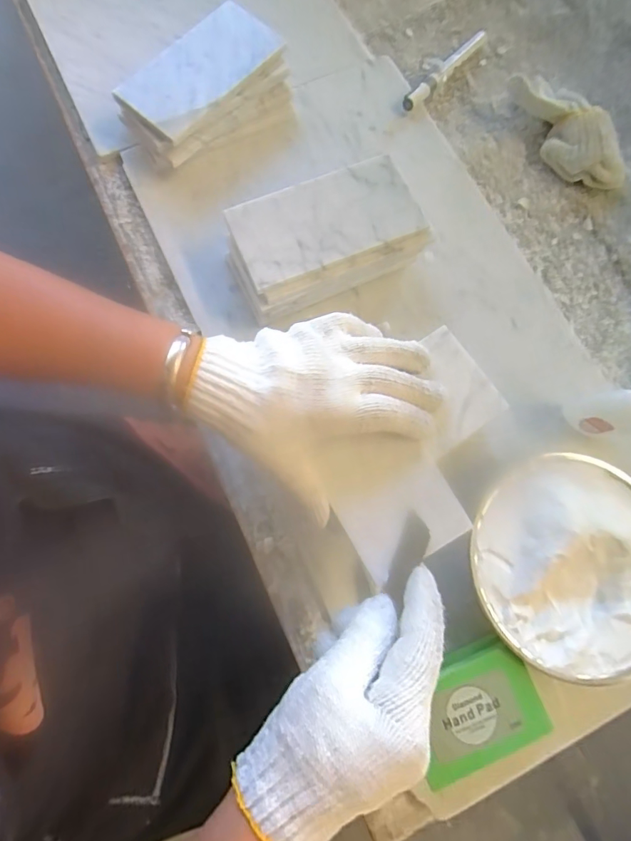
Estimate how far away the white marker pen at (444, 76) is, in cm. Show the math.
Opposite edges: (404, 110), (486, 32)
Actual span across the line of sight: about 11.6 cm
Apparent span = sqrt((486 - 404)^2 + (110 - 32)^2) = 113 px
Focal length: about 470 px
Distance from the camera = focal length * actual span / apparent span = 470 * 11.6 / 113 = 48.2 cm
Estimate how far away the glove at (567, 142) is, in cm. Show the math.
Opposite edges: (513, 76), (620, 189)
Actual span across the line of sight: about 15.0 cm
Apparent span = sqrt((620 - 513)^2 + (189 - 76)^2) = 156 px
Distance from the camera = focal length * actual span / apparent span = 470 * 15.0 / 156 = 45.2 cm
